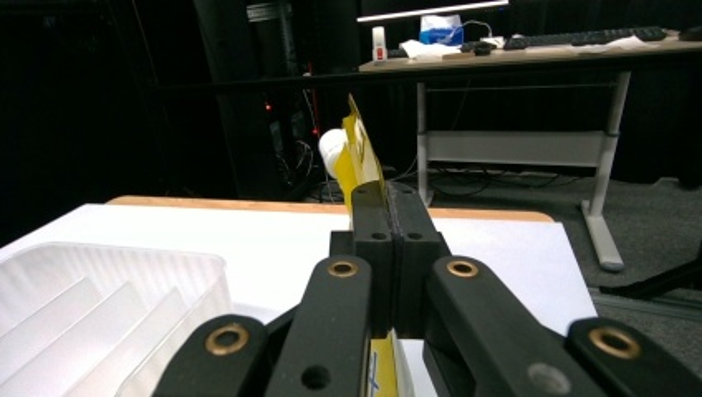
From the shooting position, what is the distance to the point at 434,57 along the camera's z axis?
122.0 cm

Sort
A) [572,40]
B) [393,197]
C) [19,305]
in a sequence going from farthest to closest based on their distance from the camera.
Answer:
[572,40], [19,305], [393,197]

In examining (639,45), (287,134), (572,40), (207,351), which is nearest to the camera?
(207,351)

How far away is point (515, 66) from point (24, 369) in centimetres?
111.8

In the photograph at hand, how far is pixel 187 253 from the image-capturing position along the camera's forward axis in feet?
0.98

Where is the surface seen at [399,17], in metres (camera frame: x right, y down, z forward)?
(0.200, -0.731, 1.447)

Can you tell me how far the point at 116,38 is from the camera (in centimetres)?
131.1

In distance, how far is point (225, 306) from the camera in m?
0.28

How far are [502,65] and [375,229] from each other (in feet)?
3.51

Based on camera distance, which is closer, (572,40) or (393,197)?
(393,197)

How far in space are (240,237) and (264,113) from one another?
1252 mm

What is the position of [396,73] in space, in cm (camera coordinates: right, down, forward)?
(14.1, -37.9, 109.4)

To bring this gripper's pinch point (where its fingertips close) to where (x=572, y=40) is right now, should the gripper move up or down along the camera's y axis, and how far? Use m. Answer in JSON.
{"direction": "up", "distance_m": 0.517}

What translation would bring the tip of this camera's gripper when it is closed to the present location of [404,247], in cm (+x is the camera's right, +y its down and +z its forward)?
(0.3, 0.4, -3.4)

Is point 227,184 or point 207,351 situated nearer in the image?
point 207,351

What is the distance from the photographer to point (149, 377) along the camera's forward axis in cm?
20.7

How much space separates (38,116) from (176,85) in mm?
489

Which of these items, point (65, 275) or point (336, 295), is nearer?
point (336, 295)

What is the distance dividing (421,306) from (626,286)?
141.6cm

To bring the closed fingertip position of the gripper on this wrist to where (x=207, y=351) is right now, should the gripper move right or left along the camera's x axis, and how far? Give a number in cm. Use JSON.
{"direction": "left", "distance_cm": 3.0}

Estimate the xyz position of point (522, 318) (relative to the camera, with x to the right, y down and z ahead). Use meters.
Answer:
(0.028, 0.019, 0.058)

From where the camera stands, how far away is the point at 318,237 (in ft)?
1.53

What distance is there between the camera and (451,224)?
1.509ft

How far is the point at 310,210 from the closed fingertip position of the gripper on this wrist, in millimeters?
433

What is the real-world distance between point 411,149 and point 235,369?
2.06m

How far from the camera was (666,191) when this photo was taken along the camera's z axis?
1721 mm

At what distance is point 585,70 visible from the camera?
37.83 inches
